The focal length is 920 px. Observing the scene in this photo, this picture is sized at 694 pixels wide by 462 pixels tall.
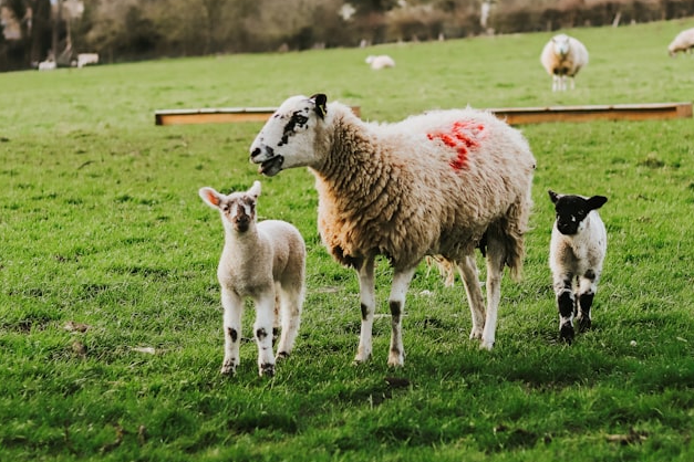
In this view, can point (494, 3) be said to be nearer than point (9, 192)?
No

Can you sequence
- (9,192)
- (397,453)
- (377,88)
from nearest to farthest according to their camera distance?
(397,453) < (9,192) < (377,88)

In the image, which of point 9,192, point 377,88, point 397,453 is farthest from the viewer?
point 377,88

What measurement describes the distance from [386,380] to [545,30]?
47809mm

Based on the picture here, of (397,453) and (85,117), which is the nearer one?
(397,453)

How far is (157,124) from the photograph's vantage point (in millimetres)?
20053

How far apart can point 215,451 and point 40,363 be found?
6.80 feet

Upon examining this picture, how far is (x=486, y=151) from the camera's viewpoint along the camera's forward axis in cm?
744

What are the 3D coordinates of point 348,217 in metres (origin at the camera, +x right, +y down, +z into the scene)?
(0.01, -0.10, 6.77)

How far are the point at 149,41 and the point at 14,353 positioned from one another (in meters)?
54.5

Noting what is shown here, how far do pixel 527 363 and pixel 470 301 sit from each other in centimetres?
110

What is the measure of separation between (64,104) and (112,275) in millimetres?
17703

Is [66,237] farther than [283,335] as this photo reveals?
Yes

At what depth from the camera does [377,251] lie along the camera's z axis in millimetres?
6747

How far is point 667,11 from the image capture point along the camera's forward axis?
48357 millimetres

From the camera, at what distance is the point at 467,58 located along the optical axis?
3913 cm

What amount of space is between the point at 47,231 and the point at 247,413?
5964mm

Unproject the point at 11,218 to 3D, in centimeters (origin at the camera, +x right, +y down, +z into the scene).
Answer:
(-412, -16, 1145)

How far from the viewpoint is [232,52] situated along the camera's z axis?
57.2 metres

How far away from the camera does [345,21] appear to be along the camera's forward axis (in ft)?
192

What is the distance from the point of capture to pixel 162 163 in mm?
14925

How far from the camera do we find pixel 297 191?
496 inches

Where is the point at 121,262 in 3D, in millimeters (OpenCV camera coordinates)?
(-2292, 318, 9453)
